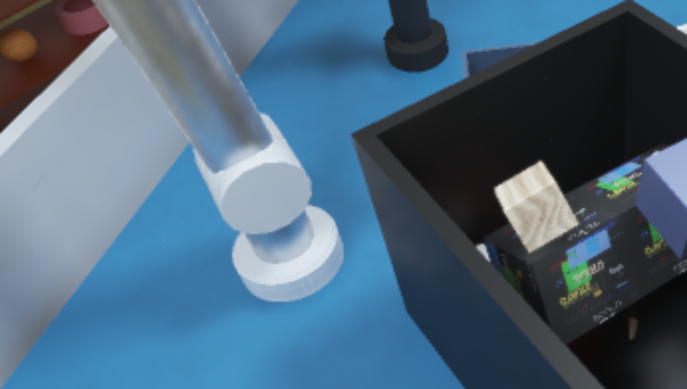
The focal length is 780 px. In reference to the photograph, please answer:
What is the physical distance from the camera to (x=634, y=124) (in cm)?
66.9

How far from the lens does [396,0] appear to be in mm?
912

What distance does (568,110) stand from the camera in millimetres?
638

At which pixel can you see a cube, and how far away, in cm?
(535, 207), 51.8 cm

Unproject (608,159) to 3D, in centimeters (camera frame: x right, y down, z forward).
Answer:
(24.8, -3.3, 70.5)

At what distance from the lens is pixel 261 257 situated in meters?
0.755

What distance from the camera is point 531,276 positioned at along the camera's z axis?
527 millimetres

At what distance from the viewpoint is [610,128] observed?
0.679m

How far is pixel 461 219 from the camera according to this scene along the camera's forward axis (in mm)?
658

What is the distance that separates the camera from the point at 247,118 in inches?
25.44
